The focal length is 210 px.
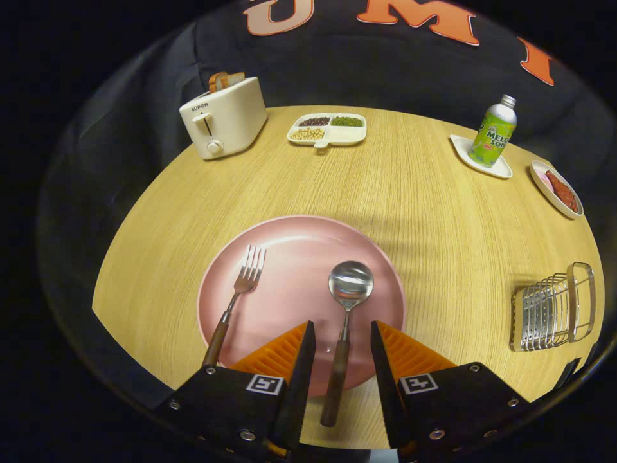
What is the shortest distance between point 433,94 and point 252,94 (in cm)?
51.3

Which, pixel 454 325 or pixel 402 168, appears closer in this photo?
pixel 454 325

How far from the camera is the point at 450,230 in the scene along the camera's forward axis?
23.2cm

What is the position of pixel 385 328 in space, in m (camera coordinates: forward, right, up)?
(0.123, 0.051, -0.077)

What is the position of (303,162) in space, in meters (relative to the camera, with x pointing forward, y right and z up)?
(0.356, -0.013, 0.140)

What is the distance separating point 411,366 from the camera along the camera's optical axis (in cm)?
7.4

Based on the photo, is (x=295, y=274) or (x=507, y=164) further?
(x=507, y=164)

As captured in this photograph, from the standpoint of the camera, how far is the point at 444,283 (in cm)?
19.4

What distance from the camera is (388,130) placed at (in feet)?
1.334

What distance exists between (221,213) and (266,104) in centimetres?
65.4

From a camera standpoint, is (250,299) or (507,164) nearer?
(250,299)

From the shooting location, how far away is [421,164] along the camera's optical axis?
1.044 feet

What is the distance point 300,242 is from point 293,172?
161mm

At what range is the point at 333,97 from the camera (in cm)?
57.5

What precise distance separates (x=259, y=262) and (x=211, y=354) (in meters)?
0.129

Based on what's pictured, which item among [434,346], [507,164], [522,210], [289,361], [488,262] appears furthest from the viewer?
[507,164]

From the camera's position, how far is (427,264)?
212mm

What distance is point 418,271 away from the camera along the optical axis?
0.210 meters

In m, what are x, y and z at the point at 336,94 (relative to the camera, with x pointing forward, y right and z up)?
(0.559, 0.067, 0.529)

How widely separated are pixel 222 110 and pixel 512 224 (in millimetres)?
544

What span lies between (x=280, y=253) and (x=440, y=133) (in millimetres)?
488

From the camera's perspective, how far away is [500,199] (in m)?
0.247

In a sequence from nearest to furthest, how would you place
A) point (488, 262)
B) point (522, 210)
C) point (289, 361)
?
point (289, 361) → point (488, 262) → point (522, 210)
